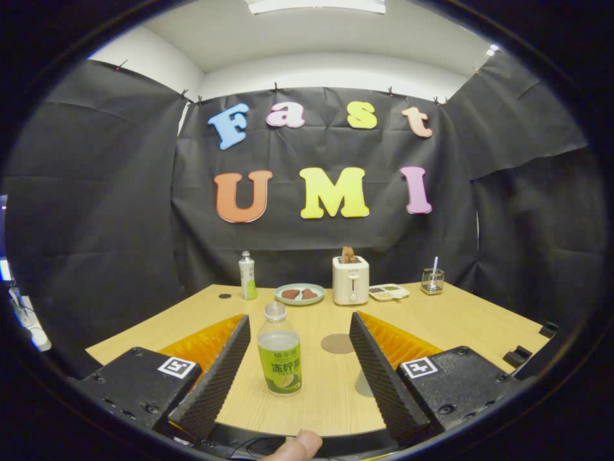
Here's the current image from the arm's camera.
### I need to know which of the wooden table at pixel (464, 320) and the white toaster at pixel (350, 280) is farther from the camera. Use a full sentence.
Given the wooden table at pixel (464, 320) and the white toaster at pixel (350, 280), the farther one from the lens is the white toaster.

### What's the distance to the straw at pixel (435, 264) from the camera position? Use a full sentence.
From where the picture was taken, the straw at pixel (435, 264) is about 75.0 cm away.

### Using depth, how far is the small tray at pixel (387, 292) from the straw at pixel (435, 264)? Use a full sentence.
The small tray at pixel (387, 292) and the straw at pixel (435, 264) are 26.4 cm apart.

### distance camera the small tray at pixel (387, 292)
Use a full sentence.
The small tray at pixel (387, 292) appears at a camera distance of 73.3 cm.

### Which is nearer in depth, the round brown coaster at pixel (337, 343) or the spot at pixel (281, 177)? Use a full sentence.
Of the round brown coaster at pixel (337, 343) and the spot at pixel (281, 177), the camera is closer to the round brown coaster at pixel (337, 343).

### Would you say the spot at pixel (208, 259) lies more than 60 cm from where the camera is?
Yes.

